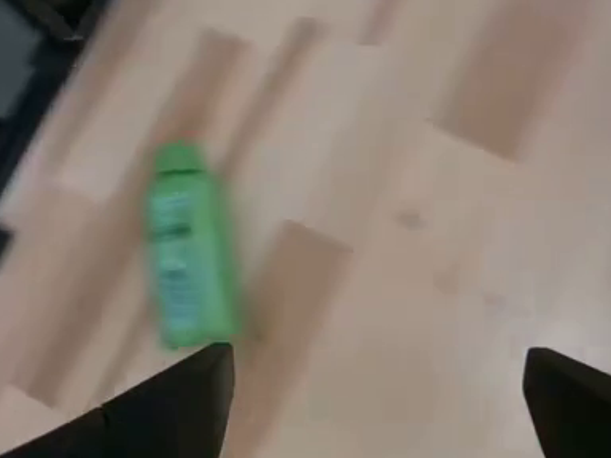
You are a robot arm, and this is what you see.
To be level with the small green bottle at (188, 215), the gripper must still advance five inches.
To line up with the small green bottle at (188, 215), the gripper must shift left.
